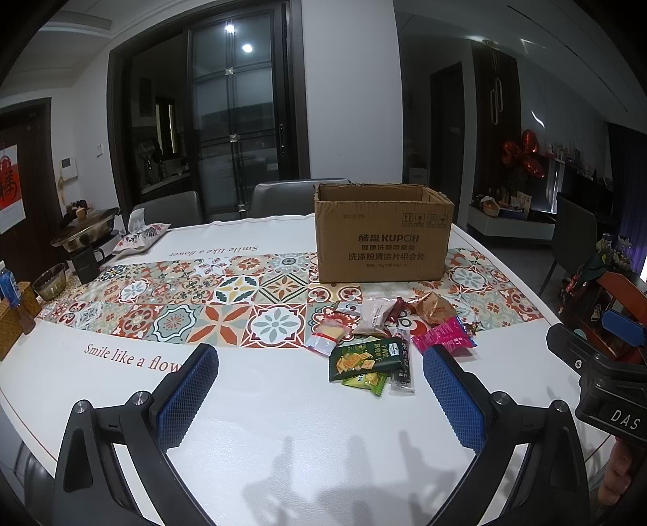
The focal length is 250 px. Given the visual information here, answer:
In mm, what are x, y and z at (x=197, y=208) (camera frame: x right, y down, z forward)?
(-501, -271, 899)

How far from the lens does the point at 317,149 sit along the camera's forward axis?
137.0 cm

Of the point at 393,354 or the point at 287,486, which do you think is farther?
the point at 393,354

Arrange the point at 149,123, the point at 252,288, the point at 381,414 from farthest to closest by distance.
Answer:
the point at 149,123
the point at 252,288
the point at 381,414

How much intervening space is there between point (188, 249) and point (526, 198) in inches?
115.64

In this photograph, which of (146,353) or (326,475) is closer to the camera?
(326,475)

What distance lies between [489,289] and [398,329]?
0.781ft

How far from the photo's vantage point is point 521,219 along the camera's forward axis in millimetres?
1892

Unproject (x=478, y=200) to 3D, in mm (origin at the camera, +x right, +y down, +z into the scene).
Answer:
(1612, -767, 2085)

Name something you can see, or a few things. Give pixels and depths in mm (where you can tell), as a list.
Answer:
- open cardboard box (383, 239): 390 mm
- clear-wrapped cake (330, 338)
- black mug (85, 265)
- pale packet (374, 312): 325 mm
- dark green cracker pack (366, 358): 268 mm
- pink packet (445, 338)

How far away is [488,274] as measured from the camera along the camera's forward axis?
44.3cm

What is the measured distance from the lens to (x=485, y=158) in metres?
1.956

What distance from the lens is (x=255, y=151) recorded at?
146.3 centimetres

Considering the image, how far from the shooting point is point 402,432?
0.204 metres

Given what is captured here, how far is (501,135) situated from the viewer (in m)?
1.761

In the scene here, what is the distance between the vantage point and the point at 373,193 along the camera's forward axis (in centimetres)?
48.7

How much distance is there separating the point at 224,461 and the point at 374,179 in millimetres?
1569

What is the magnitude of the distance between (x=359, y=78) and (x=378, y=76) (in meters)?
0.118
